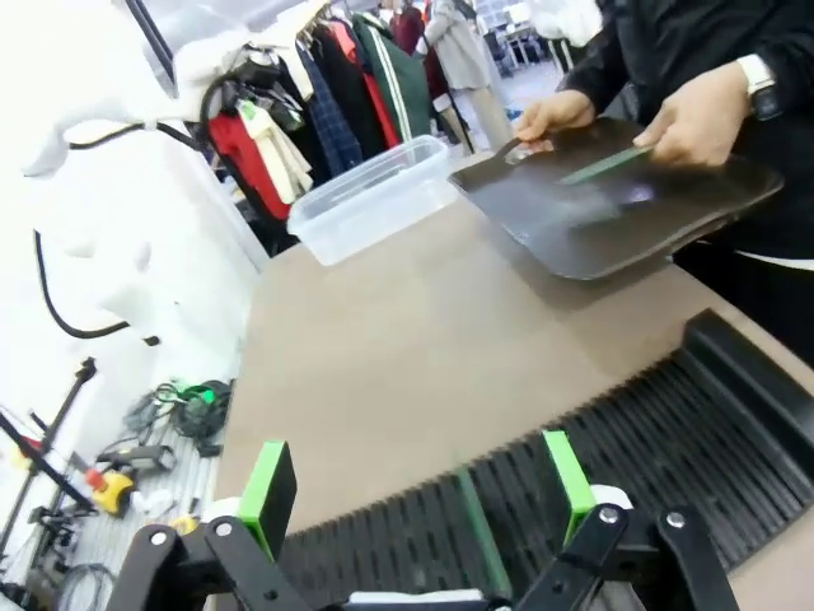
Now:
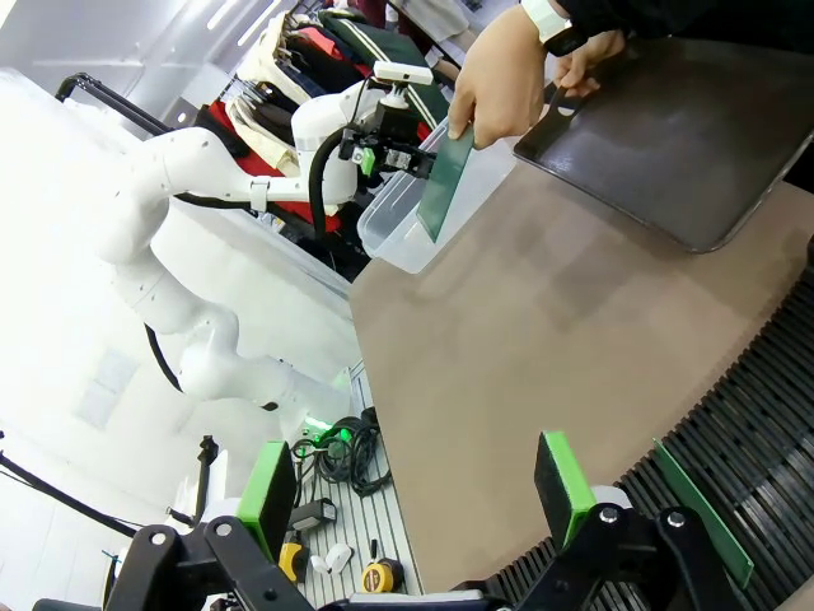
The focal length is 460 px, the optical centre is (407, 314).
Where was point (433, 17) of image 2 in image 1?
[459, 63]
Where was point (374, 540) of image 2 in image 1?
[196, 498]
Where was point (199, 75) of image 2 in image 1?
[229, 30]
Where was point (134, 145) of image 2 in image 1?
[140, 65]
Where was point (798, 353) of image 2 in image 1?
[647, 419]
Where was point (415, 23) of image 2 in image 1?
[440, 63]
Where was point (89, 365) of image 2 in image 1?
[14, 253]
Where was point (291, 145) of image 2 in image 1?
[276, 124]
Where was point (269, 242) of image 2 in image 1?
[220, 206]
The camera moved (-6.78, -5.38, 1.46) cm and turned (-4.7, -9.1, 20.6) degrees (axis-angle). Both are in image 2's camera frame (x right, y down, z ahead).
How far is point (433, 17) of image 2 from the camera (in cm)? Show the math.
Match in image 1: (459, 63)
Lens distortion: too large to triangulate
Depth by eye ≈ 269.6 cm
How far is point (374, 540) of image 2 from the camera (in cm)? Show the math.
Match in image 1: (196, 498)
Lens distortion: too large to triangulate
Depth by eye ≈ 75.0 cm
